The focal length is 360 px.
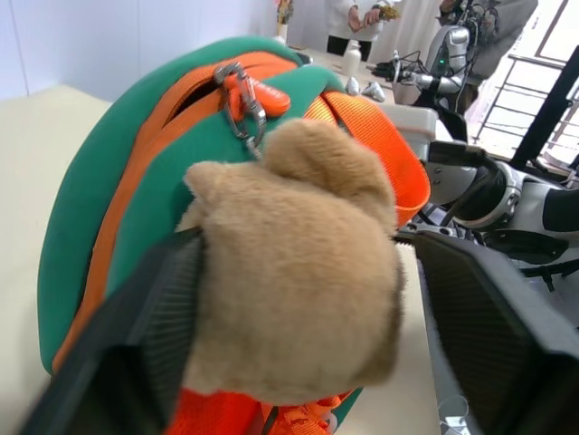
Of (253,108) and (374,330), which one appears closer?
(374,330)

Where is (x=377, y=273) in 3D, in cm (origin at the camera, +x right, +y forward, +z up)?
(2.2, 8.6, -1.3)

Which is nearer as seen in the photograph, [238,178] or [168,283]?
[168,283]

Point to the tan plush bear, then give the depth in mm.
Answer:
[299,272], 82 mm

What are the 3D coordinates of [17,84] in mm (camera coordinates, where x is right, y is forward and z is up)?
(-475, 618, 236)

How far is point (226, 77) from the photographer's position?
0.128 meters

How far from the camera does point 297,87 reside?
141 mm

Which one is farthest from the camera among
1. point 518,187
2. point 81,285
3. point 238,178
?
point 518,187

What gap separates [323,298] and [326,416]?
13.5 centimetres

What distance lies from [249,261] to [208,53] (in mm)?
103

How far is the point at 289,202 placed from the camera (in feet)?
0.292

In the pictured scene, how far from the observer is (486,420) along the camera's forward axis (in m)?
0.069

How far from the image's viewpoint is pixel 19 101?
2.104 feet

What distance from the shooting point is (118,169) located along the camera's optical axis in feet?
0.451

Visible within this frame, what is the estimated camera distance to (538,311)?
6.3 centimetres

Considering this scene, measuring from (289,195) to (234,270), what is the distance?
0.076ft

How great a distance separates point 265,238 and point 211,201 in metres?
0.019

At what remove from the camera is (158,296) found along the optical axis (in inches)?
2.57
